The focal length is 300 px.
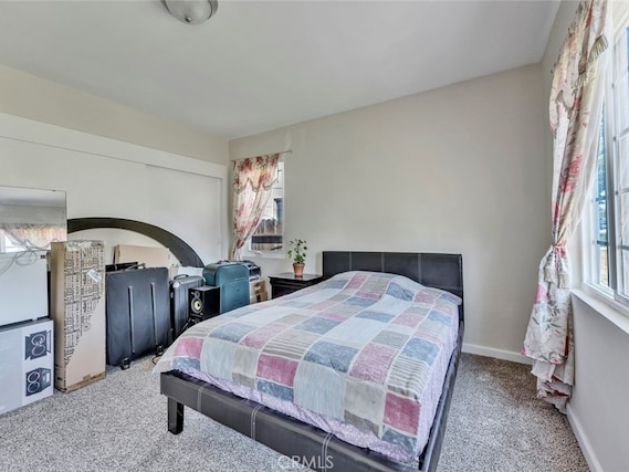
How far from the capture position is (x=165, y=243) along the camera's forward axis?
146 inches

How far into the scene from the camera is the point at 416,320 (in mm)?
2018

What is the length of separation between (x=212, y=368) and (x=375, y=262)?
7.18ft

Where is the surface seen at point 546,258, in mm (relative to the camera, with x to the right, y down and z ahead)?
(1553, 149, 2056)

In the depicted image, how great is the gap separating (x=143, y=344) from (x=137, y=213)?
1509mm

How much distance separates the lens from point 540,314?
2013 millimetres

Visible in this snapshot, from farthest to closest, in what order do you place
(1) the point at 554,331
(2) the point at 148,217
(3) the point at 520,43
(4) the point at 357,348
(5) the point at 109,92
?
1. (2) the point at 148,217
2. (5) the point at 109,92
3. (3) the point at 520,43
4. (1) the point at 554,331
5. (4) the point at 357,348

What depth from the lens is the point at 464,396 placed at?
2.23 m

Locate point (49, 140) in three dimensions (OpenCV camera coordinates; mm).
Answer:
(-2517, -900, 2708)

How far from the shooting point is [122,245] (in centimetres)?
319

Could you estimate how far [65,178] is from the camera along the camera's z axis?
2840 millimetres

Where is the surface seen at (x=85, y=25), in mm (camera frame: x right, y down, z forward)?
(-1623, -1487, 2035)

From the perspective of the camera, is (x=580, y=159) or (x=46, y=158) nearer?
(x=580, y=159)

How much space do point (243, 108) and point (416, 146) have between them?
6.64ft

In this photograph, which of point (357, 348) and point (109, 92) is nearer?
point (357, 348)

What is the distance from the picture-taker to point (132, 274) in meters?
2.79

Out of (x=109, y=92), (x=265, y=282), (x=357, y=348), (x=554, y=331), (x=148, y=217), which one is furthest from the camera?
(x=265, y=282)

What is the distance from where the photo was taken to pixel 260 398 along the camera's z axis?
1.47 m

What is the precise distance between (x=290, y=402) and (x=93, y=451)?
1.23 metres

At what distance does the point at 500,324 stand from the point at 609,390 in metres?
1.54

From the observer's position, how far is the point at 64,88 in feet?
9.24

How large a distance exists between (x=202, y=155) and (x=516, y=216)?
3.87 metres

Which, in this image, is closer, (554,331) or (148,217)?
(554,331)
